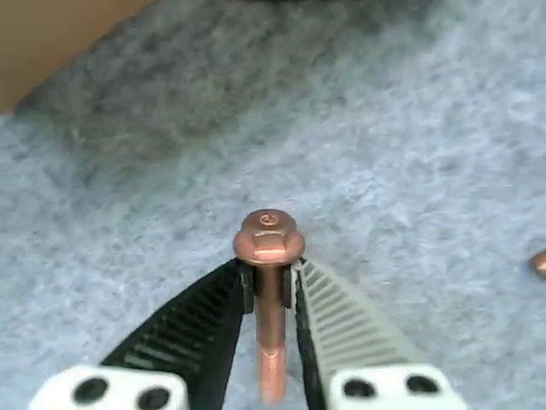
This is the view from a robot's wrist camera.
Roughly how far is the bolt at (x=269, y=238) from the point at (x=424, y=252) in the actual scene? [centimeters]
About 5 cm.

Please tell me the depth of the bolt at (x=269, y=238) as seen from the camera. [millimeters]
Around 112 mm.

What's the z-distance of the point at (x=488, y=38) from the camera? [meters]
Maybe 0.10 m.

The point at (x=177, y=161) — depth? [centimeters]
Approximately 12 cm.

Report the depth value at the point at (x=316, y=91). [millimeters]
109 mm or so.

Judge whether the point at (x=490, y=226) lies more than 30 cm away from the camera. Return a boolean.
false

